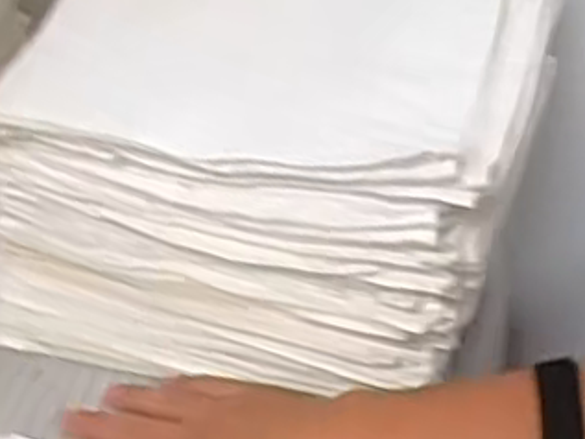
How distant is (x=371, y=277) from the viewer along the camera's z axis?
571mm

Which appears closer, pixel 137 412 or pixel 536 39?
pixel 536 39

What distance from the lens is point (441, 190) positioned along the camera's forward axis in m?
0.524

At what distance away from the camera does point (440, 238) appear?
0.538 metres

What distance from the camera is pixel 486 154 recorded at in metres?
0.541

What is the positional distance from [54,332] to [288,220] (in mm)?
200

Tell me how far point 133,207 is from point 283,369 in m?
0.124

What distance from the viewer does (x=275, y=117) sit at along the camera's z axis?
1.961ft

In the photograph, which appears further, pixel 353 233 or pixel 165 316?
pixel 165 316

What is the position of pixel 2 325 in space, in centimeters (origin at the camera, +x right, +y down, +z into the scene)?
(-17.8, 6.5, 70.2)

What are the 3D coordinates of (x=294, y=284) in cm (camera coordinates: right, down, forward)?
(0.1, 3.4, 59.8)

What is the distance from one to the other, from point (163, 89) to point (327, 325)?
0.516 ft

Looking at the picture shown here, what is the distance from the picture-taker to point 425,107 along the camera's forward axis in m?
0.561

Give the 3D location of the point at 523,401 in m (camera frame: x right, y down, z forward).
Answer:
(0.105, 0.082, 0.524)

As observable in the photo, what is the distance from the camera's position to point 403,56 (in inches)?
23.05

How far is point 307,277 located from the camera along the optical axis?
0.591m

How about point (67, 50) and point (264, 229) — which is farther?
point (67, 50)

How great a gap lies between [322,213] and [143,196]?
0.104 meters

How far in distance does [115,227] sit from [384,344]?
159mm

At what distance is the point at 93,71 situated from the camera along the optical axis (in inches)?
25.24

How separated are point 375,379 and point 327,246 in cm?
9.2
